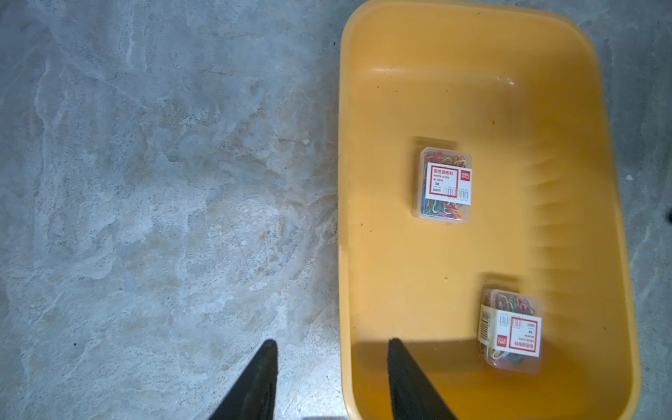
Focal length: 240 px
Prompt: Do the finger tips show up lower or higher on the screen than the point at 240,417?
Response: The finger tips are higher in the photo.

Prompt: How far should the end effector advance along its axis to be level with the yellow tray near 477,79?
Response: 25.7 centimetres more.

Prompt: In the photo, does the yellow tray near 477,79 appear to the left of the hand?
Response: no

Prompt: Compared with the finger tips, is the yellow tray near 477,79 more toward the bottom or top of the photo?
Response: The yellow tray near 477,79 is nearer the top of the photo than the finger tips.

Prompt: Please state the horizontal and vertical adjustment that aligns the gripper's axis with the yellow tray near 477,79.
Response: Go 17.5 centimetres to the right and 9.6 centimetres up.

